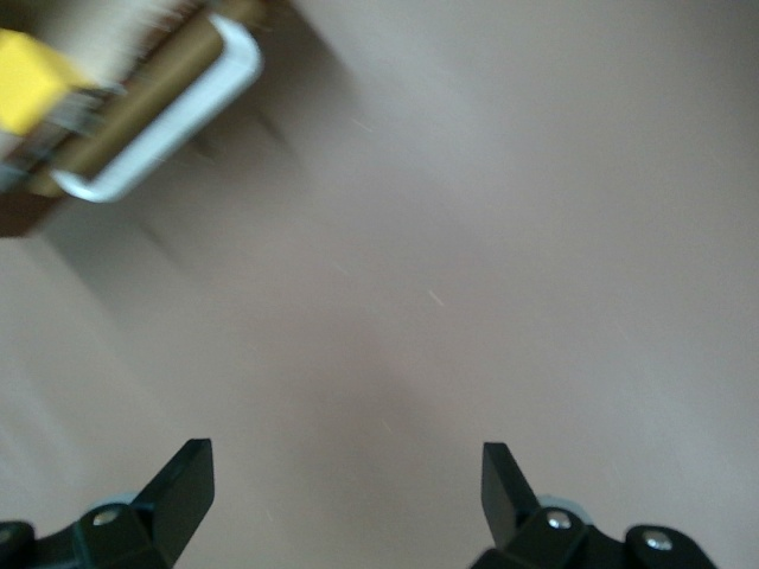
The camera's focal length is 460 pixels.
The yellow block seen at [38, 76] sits 12.6 in from the gripper's fingertips.
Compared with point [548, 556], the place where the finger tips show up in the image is higher.
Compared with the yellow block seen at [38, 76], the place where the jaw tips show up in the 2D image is lower.
